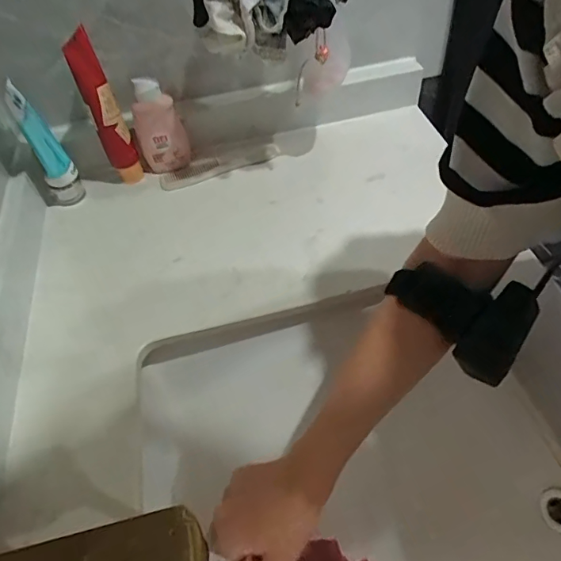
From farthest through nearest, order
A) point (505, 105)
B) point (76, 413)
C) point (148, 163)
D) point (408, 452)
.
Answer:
1. point (148, 163)
2. point (408, 452)
3. point (76, 413)
4. point (505, 105)

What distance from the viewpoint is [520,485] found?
1.304 ft

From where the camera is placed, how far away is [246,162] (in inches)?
22.62

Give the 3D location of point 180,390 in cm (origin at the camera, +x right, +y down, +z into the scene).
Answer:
(-9.9, 10.8, 45.5)

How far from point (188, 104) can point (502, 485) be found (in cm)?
52.4

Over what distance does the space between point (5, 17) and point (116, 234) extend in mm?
253

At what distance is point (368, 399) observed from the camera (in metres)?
0.35

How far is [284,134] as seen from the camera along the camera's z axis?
0.60m

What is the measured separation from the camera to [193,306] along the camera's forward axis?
44.1cm

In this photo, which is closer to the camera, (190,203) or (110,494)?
(110,494)

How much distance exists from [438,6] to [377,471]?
538mm

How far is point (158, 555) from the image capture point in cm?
20.9

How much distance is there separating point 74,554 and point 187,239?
1.085 ft

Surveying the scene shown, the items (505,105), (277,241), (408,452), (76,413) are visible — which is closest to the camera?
(505,105)

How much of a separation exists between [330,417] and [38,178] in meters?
0.45

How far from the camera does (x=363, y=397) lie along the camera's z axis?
35.2 cm

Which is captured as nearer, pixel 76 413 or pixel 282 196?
pixel 76 413

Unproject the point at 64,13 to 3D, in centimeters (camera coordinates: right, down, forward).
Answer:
(-23.8, -29.4, 51.1)

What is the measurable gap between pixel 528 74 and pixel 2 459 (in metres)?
0.43

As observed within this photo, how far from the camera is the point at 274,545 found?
1.125 ft

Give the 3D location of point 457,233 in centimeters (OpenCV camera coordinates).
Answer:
(12.6, -3.4, 33.0)

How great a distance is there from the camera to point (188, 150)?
22.17 inches

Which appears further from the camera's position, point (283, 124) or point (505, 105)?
point (283, 124)
